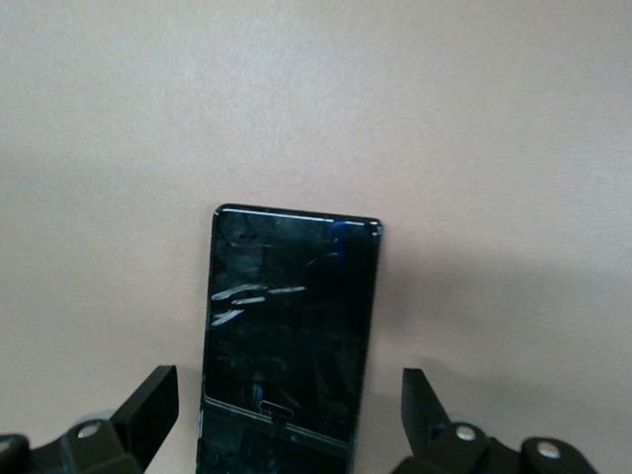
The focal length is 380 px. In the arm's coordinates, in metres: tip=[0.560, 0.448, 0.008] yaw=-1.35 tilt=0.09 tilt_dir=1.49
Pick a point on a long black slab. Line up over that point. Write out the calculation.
Long black slab: at (286, 346)
Going straight down, the gripper lands at: (294, 372)
Error right in the picture ~ -0.003 m
Error up in the picture ~ 0.012 m
Picture right, in the arm's axes = (cos(yaw), sin(yaw)) = (cos(-1.35), sin(-1.35)) = (0.219, -0.976)
Picture up, in the arm's axes = (-sin(yaw), cos(yaw)) = (0.976, 0.219)
Move = error right * picture right + error up * picture up = -0.003 * (0.219, -0.976) + 0.012 * (0.976, 0.219) = (0.011, 0.006) m
Goal = tip + move = (0.560, 0.448) + (0.011, 0.006) = (0.571, 0.454) m
Length of the move = sqrt(0.011**2 + 0.006**2) = 0.013 m
Lined up before moving (within 0.02 m)? 0.013 < 0.02, so yes
